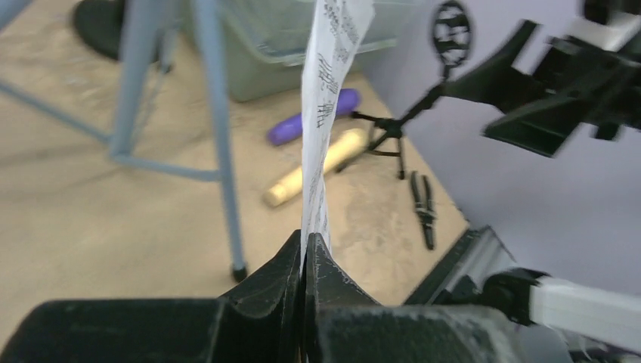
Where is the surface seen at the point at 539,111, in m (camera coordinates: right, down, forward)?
(0.203, -0.068, 0.306)

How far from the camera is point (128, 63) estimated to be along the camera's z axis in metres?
0.242

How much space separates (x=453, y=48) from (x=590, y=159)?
0.352 metres

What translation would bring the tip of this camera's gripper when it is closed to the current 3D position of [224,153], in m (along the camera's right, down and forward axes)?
(-0.071, -0.048, 0.107)

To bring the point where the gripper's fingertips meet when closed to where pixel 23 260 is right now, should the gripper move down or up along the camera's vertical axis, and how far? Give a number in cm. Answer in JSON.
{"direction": "down", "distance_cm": 4.2}

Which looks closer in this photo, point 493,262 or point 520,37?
point 520,37

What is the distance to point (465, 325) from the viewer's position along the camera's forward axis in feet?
0.104

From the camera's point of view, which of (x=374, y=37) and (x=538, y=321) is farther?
(x=374, y=37)

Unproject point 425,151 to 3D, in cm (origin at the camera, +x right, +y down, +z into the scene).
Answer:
(24.6, -7.7, 79.8)

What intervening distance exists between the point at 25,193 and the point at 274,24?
316 millimetres

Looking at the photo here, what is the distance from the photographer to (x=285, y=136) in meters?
0.499

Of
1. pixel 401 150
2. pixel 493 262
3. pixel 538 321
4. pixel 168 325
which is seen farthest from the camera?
pixel 493 262

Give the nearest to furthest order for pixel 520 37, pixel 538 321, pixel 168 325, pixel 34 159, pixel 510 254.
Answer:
pixel 168 325, pixel 34 159, pixel 520 37, pixel 538 321, pixel 510 254

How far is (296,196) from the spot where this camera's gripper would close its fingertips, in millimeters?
339

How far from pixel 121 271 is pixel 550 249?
767mm

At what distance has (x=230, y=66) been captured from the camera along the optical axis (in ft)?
1.527

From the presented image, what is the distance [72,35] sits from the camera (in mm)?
409

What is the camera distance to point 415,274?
54.4 cm

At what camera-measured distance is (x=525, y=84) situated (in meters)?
0.381

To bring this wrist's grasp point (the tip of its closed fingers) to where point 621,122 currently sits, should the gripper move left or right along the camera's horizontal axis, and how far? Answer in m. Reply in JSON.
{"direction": "right", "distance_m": 0.274}

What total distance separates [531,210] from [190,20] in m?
0.732

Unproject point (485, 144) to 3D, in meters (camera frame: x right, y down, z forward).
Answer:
(0.349, -0.083, 0.703)

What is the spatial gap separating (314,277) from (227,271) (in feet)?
1.028

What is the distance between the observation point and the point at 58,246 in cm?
29.7

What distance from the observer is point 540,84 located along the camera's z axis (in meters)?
0.365

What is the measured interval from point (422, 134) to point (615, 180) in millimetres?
371
